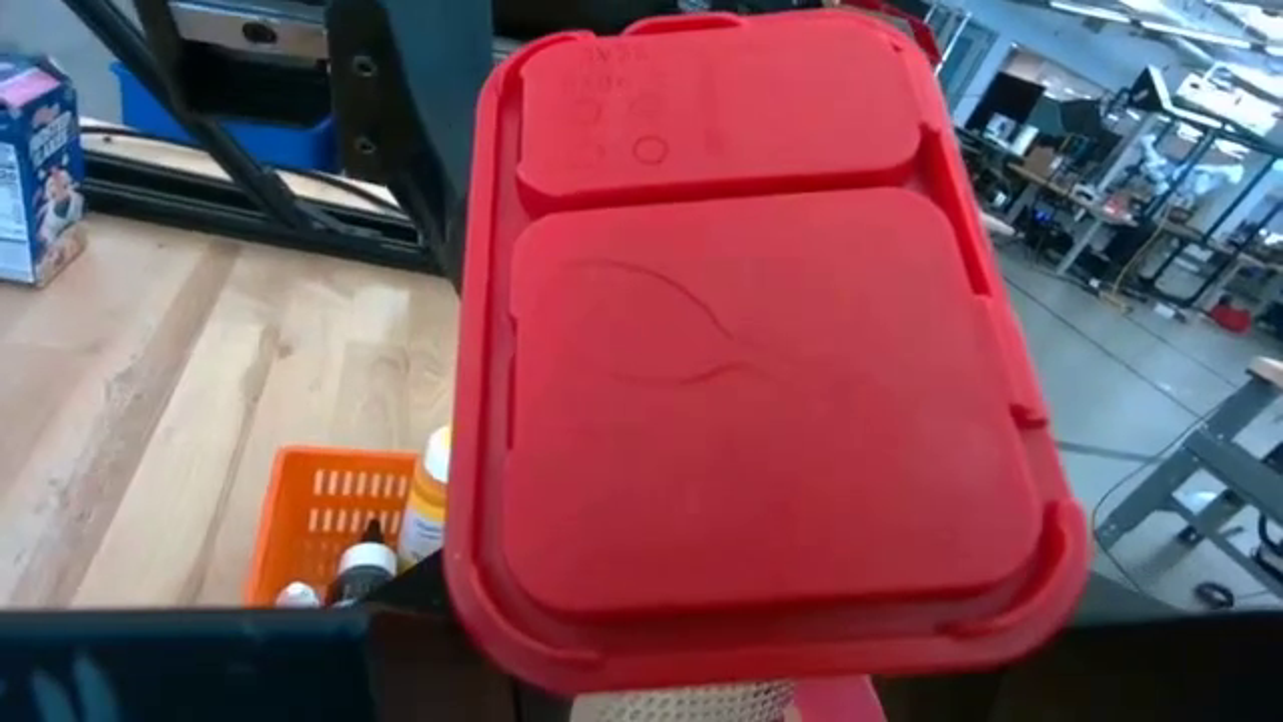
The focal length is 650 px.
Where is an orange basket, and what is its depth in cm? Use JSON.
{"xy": [341, 488], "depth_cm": 34.4}
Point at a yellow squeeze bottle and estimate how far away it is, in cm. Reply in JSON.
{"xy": [415, 538], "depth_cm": 32.7}
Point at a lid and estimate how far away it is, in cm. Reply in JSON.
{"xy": [764, 502], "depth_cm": 4.9}
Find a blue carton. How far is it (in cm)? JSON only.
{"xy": [43, 157], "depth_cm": 40.3}
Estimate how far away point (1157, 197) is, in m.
4.67
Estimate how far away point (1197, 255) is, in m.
4.71
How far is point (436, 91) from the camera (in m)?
0.13
